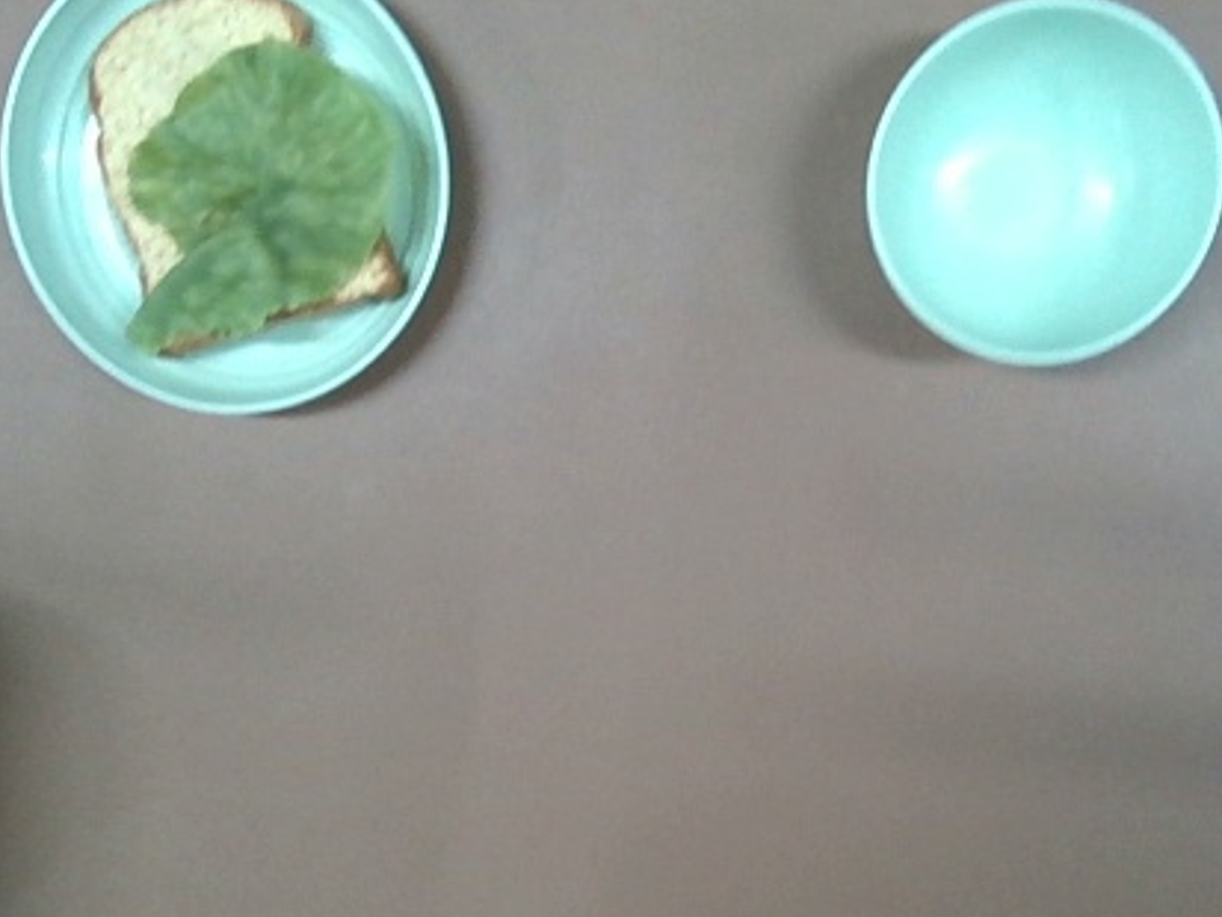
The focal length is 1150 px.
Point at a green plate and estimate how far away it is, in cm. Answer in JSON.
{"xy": [72, 249], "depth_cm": 50.7}
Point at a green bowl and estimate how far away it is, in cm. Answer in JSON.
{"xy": [1045, 178], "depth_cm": 48.0}
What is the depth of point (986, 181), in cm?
48.4
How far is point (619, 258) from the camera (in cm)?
50.5
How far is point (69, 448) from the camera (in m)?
0.540
